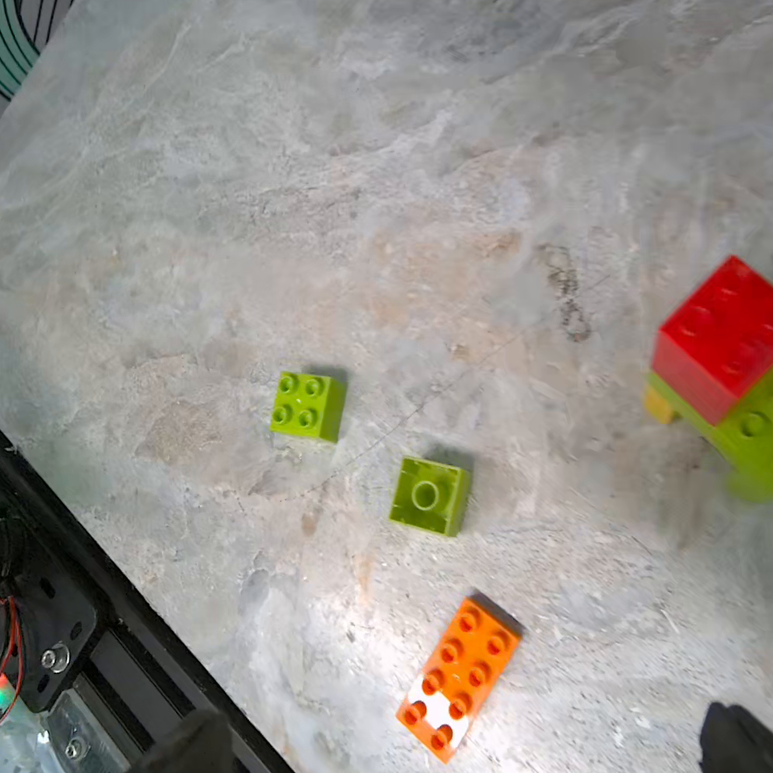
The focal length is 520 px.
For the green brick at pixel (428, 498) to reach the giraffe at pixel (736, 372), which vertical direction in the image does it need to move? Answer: up
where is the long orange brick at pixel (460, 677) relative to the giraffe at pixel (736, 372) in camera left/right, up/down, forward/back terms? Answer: left 8.0 cm, down 12.3 cm, forward 9.3 cm
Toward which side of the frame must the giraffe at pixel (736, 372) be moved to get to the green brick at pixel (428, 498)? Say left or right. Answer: left
